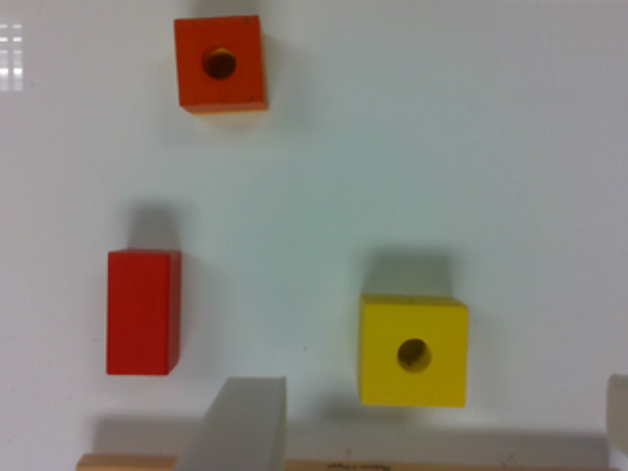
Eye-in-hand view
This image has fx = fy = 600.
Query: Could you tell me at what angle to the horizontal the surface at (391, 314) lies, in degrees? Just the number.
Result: 4
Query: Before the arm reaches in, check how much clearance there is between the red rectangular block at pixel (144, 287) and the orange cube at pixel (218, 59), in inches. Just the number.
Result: 2.6
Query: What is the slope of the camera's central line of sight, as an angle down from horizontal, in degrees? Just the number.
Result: 89
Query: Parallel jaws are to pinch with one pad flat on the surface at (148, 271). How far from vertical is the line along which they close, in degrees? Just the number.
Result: 4
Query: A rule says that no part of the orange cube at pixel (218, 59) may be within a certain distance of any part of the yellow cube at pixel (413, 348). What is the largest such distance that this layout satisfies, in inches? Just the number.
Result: 3.9
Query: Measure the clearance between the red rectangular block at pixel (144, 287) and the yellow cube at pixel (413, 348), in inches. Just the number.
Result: 3.4
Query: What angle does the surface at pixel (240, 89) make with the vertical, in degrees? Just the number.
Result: 89
